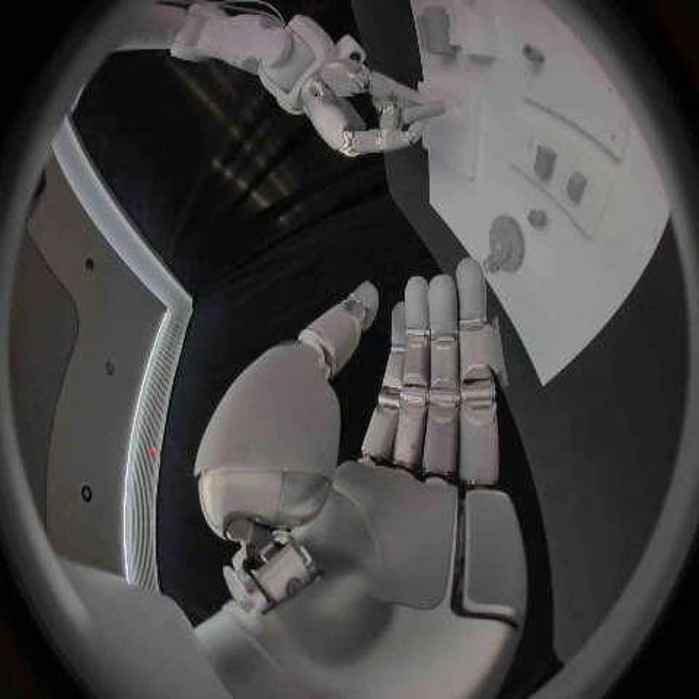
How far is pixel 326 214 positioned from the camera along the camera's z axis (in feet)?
4.384

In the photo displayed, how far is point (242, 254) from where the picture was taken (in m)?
1.367

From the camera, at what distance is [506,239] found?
0.175m

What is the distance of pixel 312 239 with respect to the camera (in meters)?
1.246

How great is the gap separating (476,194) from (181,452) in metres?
1.521

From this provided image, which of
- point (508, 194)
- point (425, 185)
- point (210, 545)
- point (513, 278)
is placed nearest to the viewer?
point (508, 194)

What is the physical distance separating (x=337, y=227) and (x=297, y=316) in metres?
0.589

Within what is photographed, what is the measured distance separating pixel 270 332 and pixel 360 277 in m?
0.533

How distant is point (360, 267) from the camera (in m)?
1.046

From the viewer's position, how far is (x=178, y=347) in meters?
1.153

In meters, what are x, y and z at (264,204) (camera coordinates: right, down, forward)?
(-0.620, -0.822, 1.180)

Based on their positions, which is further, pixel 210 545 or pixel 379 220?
pixel 379 220

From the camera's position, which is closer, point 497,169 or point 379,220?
point 497,169

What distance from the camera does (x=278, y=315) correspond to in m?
1.045

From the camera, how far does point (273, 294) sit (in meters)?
1.121

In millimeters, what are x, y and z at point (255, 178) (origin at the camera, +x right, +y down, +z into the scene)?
(-638, -909, 1038)

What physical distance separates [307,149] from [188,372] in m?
1.403

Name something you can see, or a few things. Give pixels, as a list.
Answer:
- board (612,219)
